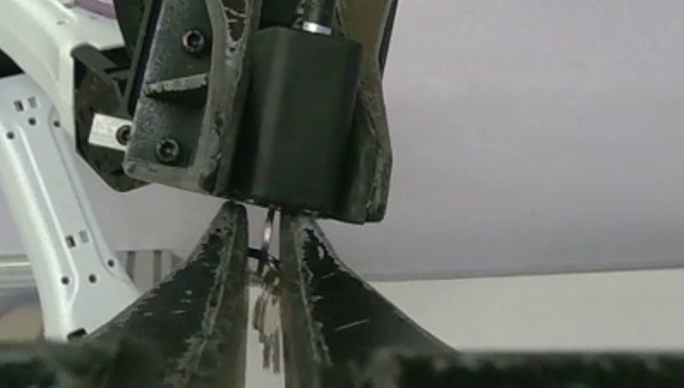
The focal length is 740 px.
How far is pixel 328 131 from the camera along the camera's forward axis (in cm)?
12.6

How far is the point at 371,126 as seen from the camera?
13.4cm

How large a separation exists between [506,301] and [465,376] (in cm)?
81.0

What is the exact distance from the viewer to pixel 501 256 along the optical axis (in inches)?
37.48

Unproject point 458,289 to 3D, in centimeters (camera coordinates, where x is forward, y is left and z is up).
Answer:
(83.4, -12.4, -10.2)

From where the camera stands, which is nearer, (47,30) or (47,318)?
(47,30)

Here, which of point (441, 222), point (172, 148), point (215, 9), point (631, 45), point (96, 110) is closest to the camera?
point (215, 9)

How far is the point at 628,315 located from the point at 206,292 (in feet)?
2.617

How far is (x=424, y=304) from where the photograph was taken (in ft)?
2.641

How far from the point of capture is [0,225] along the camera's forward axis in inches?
30.77

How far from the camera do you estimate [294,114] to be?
0.124 m

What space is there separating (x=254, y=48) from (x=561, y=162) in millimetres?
816

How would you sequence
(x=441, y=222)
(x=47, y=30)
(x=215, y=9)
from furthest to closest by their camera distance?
(x=441, y=222)
(x=47, y=30)
(x=215, y=9)

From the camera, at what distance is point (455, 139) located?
854mm

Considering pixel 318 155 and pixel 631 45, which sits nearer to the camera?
pixel 318 155

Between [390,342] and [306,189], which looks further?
[306,189]

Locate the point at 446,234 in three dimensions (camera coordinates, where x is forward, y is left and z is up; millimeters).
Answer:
(917, -123, -47)

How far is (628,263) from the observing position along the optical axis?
1.001 metres

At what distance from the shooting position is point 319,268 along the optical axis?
107mm

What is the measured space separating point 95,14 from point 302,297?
35.1 centimetres

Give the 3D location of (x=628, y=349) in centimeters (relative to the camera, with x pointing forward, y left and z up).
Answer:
(77.4, -27.9, -15.1)

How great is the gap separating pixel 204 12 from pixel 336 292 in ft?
0.381

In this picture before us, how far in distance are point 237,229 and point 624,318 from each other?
30.04 inches
